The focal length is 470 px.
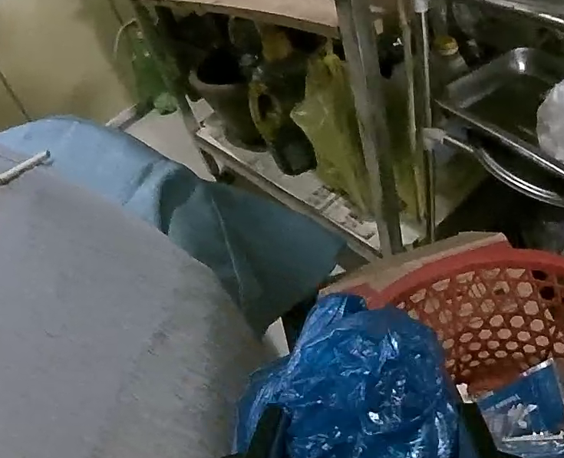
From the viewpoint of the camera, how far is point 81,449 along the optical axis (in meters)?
0.216

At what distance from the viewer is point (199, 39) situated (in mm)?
1254

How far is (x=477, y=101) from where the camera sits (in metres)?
0.528

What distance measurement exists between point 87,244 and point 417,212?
484mm

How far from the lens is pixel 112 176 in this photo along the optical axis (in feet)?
1.165

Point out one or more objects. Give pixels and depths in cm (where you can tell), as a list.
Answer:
- grey-clothed table (21,346): 27.9 cm
- red mesh basket (521,308)
- crumpled blue plastic bag (367,420): 9.8 cm
- crowded metal rack (559,37)

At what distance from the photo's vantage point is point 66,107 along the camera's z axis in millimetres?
1463

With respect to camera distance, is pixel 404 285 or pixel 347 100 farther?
pixel 347 100

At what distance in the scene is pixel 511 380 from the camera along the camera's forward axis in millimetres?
334

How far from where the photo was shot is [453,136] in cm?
51.2

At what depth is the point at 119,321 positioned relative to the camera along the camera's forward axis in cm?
25.8

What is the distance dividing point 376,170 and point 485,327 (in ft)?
1.028

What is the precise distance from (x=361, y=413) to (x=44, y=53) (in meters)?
1.587

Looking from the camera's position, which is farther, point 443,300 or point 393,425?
point 443,300

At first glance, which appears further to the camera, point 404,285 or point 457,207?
point 457,207

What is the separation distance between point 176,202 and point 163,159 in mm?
51

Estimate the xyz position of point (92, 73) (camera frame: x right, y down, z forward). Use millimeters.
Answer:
(-659, -541, 1466)

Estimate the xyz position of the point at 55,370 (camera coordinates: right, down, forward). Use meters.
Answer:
(-0.141, 0.080, 0.255)
